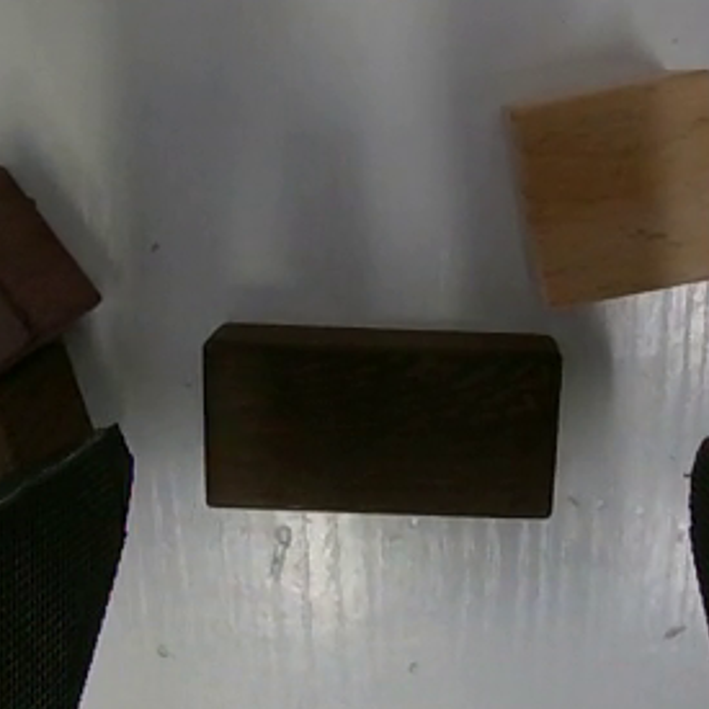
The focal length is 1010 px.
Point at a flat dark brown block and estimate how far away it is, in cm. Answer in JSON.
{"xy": [377, 418], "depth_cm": 16.8}
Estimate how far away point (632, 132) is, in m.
0.14
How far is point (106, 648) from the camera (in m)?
0.19
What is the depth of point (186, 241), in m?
0.17
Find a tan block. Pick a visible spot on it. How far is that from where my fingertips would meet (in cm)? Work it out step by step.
Where the fingertips would meet: pixel (404, 459), depth ~ 14.9 cm
Tan block: pixel (625, 189), depth ~ 14.2 cm
Ahead = object depth - fingertip depth = 14.2 - 14.9 = -0.7 cm
Right of the fingertips ~ 3.1 cm
Down from the fingertips ~ -3.9 cm
Straight-line distance = sqrt(ahead**2 + right**2 + down**2) = sqrt((-0.7)**2 + 3.1**2 + (-3.9)**2) = 5.0 cm
